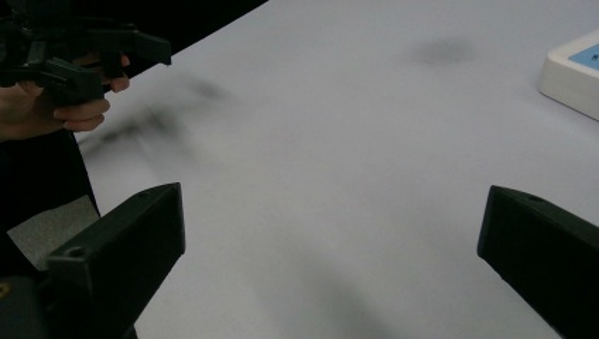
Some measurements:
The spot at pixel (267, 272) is 0 mm above the tabletop.
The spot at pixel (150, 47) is 81 mm above the tabletop.
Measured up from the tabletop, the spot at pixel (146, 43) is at 86 mm.
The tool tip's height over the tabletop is 84 mm.
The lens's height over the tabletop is 167 mm.
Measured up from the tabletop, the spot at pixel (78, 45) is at 109 mm.
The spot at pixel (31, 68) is 120 mm above the tabletop.
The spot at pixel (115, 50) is 92 mm above the tabletop.
